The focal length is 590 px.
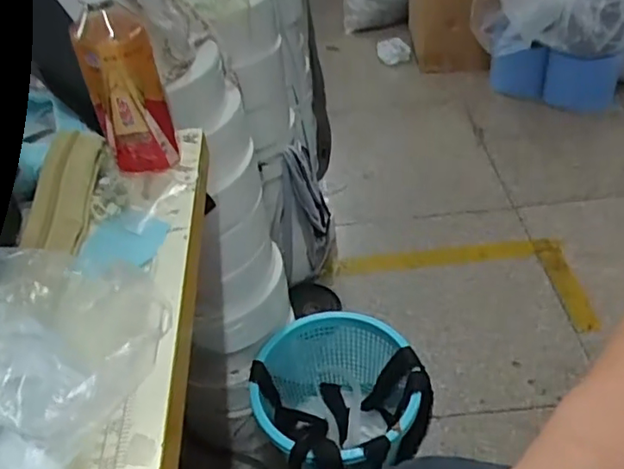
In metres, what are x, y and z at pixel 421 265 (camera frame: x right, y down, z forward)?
(0.261, 0.075, 1.405)

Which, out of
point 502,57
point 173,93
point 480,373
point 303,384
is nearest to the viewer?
point 173,93

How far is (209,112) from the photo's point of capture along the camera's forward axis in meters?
0.755

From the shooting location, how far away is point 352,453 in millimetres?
830

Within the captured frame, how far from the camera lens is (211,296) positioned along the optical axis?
870 mm

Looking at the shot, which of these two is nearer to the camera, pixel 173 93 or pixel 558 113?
pixel 173 93

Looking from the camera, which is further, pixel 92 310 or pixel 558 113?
pixel 558 113

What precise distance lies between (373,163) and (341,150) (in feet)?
0.316

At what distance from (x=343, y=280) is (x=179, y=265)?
91.0 cm

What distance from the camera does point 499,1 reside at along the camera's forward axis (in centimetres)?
161.9

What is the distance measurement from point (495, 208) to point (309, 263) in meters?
0.535

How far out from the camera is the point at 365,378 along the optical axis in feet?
3.504

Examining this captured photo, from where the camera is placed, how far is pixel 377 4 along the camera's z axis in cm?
202.9

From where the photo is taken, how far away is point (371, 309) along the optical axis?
4.367 ft

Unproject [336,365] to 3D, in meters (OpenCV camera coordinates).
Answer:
(0.044, 0.237, 1.059)

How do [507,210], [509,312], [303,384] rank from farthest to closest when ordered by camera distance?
1. [507,210]
2. [509,312]
3. [303,384]

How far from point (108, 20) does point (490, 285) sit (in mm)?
1085

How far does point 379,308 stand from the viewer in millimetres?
1327

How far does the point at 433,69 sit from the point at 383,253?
2.742ft

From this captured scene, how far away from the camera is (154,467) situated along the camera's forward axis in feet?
1.174

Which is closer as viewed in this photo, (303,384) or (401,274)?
(303,384)

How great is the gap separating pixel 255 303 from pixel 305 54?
61.4 centimetres

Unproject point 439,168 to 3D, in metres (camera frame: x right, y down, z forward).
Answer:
(0.356, -0.183, 1.632)
